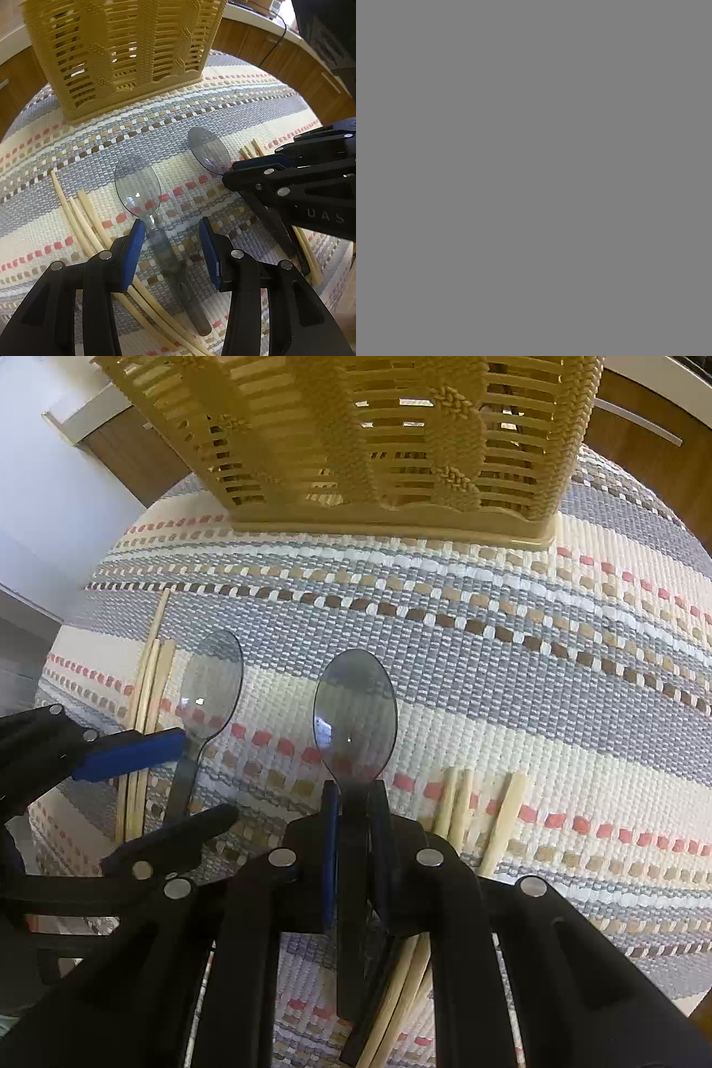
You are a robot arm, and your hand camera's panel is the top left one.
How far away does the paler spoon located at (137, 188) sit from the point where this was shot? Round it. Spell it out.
fourteen centimetres

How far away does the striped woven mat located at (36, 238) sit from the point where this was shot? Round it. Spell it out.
ten centimetres

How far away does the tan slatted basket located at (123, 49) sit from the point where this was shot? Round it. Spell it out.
eleven centimetres

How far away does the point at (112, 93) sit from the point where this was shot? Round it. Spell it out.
fifteen centimetres

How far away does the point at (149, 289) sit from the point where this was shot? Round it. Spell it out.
eleven centimetres

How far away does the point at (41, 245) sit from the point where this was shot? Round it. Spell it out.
ten centimetres

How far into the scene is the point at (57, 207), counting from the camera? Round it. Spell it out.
twelve centimetres

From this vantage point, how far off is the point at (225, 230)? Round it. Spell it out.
fourteen centimetres

